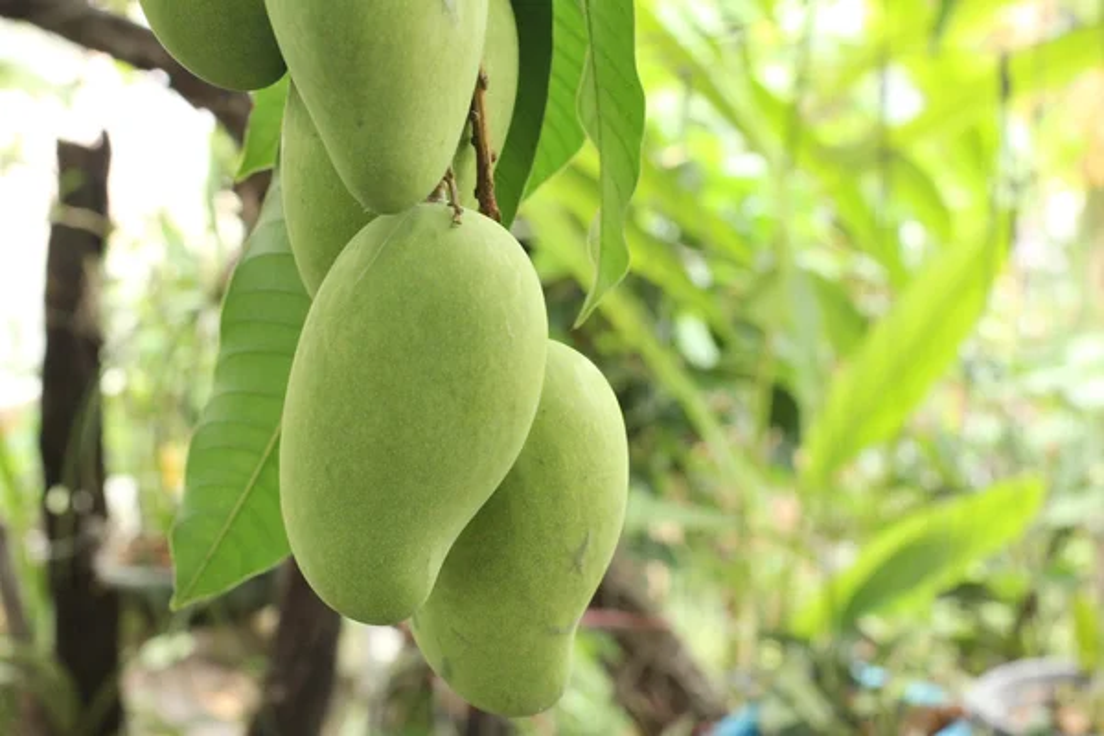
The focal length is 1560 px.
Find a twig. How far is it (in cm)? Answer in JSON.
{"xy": [483, 149], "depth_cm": 47.4}
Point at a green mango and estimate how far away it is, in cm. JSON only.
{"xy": [405, 403], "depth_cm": 42.4}
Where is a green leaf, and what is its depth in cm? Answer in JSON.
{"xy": [241, 422], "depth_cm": 59.5}
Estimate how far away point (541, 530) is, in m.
0.47
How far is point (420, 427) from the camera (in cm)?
42.5
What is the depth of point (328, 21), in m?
0.41
